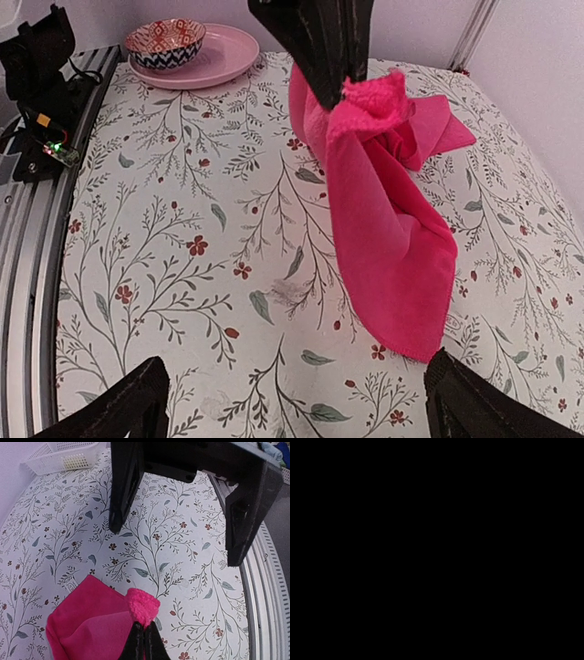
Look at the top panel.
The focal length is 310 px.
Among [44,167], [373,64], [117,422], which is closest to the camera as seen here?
[117,422]

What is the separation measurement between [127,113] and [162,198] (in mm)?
154

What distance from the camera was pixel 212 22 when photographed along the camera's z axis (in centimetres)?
46.4

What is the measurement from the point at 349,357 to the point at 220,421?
0.111 meters

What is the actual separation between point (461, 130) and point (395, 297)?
318mm

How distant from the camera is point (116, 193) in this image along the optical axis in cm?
27.8

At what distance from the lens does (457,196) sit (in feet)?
1.138

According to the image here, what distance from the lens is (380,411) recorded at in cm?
20.4

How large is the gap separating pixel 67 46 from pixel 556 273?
2.157ft

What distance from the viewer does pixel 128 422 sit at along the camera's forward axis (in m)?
0.067

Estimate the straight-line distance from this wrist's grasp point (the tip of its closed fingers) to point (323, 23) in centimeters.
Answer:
12.0

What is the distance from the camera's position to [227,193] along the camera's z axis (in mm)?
299

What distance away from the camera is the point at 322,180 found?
326 mm

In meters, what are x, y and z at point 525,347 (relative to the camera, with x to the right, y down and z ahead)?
(0.245, 0.138, 0.246)

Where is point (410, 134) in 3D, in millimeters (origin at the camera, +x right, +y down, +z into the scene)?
(139, -97, 342)

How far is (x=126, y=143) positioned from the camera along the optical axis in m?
0.316

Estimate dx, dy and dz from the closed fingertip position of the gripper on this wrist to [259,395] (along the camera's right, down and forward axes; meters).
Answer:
(-0.027, 0.079, 0.109)

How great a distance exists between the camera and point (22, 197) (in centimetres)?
25.3

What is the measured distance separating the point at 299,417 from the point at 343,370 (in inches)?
2.00

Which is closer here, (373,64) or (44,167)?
(44,167)

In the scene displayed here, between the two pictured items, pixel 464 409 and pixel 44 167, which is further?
pixel 44 167

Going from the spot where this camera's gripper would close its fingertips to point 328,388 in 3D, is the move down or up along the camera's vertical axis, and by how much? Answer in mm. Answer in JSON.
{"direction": "down", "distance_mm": 78}

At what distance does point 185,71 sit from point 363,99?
0.390 metres

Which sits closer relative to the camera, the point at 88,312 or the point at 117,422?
the point at 117,422

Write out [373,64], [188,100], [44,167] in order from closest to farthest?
1. [44,167]
2. [188,100]
3. [373,64]

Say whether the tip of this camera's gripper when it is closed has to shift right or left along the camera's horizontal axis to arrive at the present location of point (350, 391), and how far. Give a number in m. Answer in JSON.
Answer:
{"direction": "right", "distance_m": 0.043}

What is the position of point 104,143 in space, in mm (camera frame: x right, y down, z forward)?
(-223, -87, 312)
